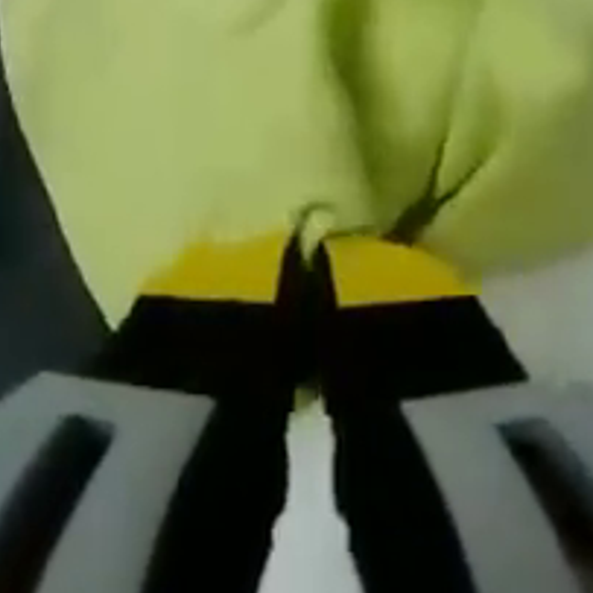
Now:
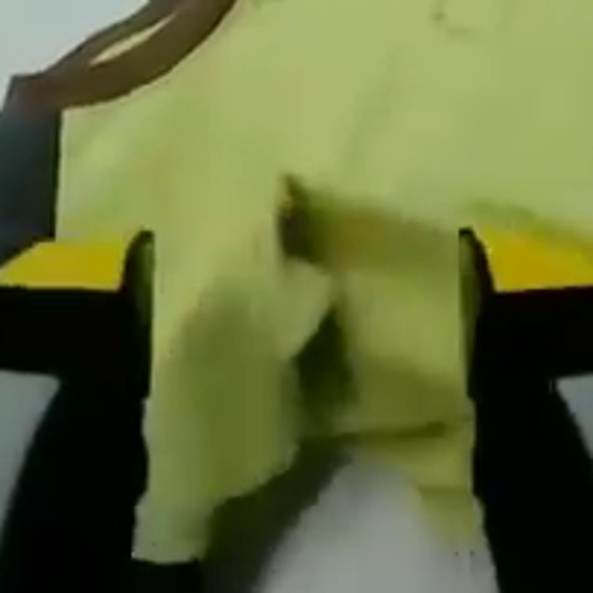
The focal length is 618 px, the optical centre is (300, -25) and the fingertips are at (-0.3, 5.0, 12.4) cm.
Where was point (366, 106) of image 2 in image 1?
out of view
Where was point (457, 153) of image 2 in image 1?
out of view
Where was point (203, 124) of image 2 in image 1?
out of view
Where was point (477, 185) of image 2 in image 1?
out of view
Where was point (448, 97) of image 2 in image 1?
out of view
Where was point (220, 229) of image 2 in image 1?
[146, 17]
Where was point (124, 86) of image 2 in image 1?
out of view
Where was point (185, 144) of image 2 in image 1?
out of view
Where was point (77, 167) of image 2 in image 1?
[12, 14]
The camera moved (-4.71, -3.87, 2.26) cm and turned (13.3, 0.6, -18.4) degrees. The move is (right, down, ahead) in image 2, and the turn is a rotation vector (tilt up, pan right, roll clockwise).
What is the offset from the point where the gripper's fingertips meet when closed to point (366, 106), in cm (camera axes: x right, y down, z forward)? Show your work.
Same point in image 1: out of view, so can't triangulate
Depth by eye ~ 20.3 cm
Right of the camera = (x - centre x) * depth / focal length = (366 - 300) * 20.3 / 618 = 2.2 cm
Down from the camera = (y - centre y) * depth / focal length = (106 - (-25)) * 20.3 / 618 = 4.3 cm
Offset = (right, down, depth) - fingertips = (2.2, 4.3, 20.3) - (-0.3, 5.0, 12.4) = (2.5, -0.7, 7.9) cm
Between the fingers? no
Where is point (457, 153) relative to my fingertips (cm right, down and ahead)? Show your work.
Same point in image 1: out of view, so can't triangulate
Depth by eye ~ 18.3 cm
Right of the camera ~ 4.9 cm
Down from the camera ~ 5.6 cm
Offset = (right, down, depth) - fingertips = (4.9, 5.6, 18.3) - (-0.3, 5.0, 12.4) = (5.2, 0.6, 5.9) cm
Between the fingers? no
